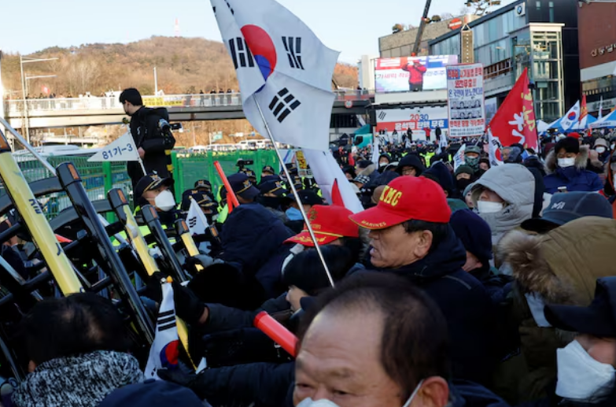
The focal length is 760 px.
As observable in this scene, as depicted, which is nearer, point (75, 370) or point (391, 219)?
point (75, 370)

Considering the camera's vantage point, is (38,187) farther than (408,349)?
Yes

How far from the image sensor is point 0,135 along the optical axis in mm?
2544

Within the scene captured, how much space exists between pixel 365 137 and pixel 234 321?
4996 cm

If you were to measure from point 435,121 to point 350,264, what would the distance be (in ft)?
202

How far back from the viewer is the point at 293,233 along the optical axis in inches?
251

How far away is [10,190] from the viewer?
8.53 feet

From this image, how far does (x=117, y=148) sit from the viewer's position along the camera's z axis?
341 inches

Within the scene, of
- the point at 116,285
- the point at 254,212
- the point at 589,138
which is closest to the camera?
the point at 116,285

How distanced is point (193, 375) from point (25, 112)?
219 ft

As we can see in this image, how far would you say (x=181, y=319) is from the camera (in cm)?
341

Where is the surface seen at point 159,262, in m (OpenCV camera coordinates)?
(-0.89, 0.35, 4.49)

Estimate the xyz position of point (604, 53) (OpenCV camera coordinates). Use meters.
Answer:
(30.46, -15.41, 80.41)

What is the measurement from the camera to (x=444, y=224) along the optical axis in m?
3.56

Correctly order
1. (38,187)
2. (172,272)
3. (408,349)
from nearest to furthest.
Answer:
(408,349), (38,187), (172,272)

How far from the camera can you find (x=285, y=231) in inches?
215

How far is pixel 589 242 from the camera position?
2791 mm

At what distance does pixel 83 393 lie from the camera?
2.21 metres

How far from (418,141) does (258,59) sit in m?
48.0

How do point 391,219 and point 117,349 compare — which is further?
point 391,219

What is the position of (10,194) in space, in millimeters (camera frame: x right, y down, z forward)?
(-1044, -34, 2610)

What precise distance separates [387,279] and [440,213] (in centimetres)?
177

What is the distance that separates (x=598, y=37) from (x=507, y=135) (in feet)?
246
